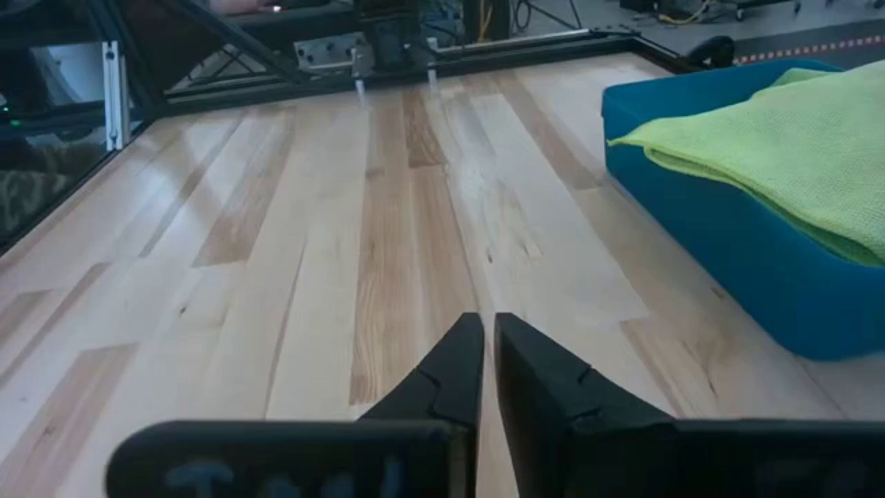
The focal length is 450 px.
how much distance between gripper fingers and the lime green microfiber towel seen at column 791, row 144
about 22.7 centimetres
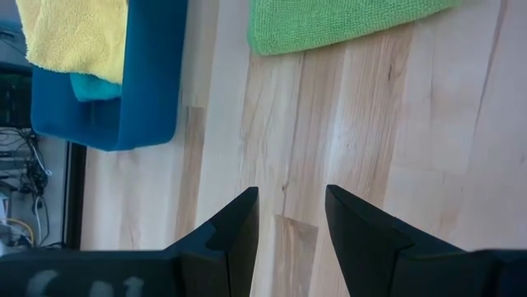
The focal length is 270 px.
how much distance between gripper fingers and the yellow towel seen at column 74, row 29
about 32.2 centimetres
